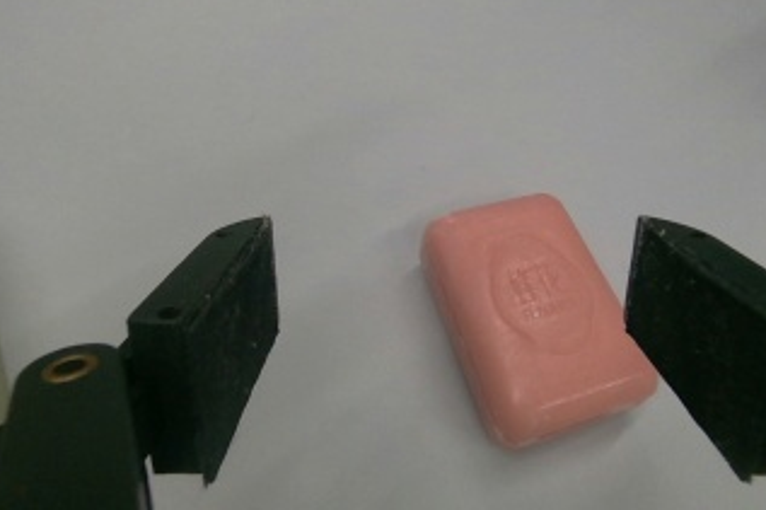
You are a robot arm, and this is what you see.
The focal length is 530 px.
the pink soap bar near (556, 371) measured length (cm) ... 7
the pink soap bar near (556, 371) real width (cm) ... 5
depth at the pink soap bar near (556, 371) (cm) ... 15
